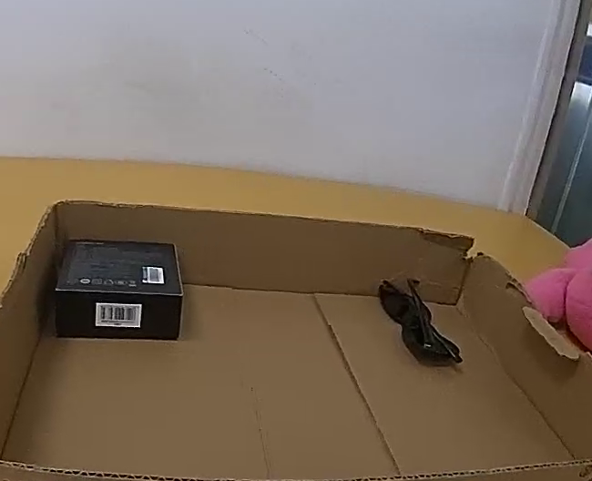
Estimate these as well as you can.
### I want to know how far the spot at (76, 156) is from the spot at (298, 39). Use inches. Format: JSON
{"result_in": 17.0}

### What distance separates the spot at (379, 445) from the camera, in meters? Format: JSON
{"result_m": 0.360}

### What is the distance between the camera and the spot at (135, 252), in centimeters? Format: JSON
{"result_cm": 46.5}

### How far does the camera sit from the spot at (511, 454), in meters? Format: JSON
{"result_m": 0.375}

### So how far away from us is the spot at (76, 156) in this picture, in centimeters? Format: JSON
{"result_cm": 92.9}

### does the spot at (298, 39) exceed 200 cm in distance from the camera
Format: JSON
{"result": false}

